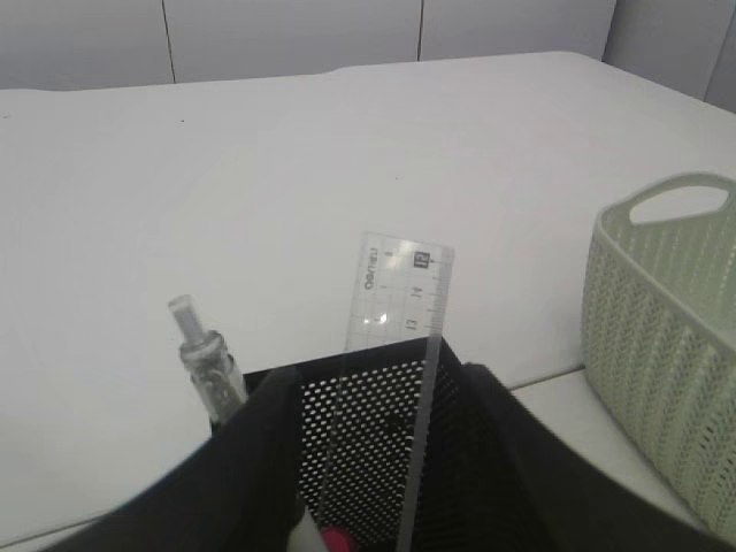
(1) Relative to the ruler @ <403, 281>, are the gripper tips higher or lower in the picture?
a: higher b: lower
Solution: b: lower
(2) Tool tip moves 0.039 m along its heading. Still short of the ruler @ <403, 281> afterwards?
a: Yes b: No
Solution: a: Yes
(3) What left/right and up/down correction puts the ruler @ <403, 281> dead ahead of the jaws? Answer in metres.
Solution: Right by 0.008 m, up by 0.006 m
